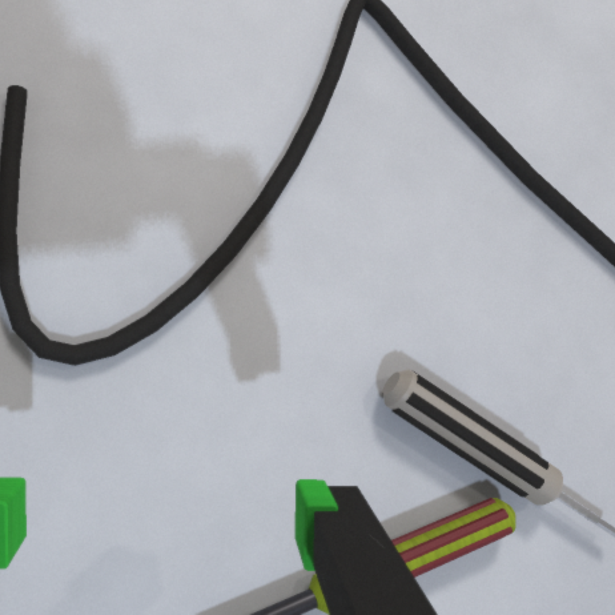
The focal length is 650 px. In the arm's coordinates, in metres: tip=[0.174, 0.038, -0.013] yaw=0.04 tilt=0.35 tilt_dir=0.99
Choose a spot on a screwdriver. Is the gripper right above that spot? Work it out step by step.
Screwdriver: at (425, 549)
Spot straight below the gripper: (136, 488)
Gap right in the image ~ 0.094 m
Gap up in the image ~ -0.020 m
Image right, in the arm's axes = (cos(yaw), sin(yaw)) = (cos(0.04), sin(0.04)) = (0.999, 0.040)
Image up, in the arm's axes = (-sin(yaw), cos(yaw)) = (-0.040, 0.999)
Move = gap right * image right + gap up * image up = 0.094 * (0.999, 0.040) + (-0.020) * (-0.040, 0.999) = (0.095, -0.016) m
Goal = tip + move = (0.174, 0.038) + (0.095, -0.016) = (0.269, 0.022) m
Length of the move = sqrt(0.095**2 + (-0.016)**2) = 0.096 m
Lined up (within 0.02 m)? 0.096 >= 0.02, so no
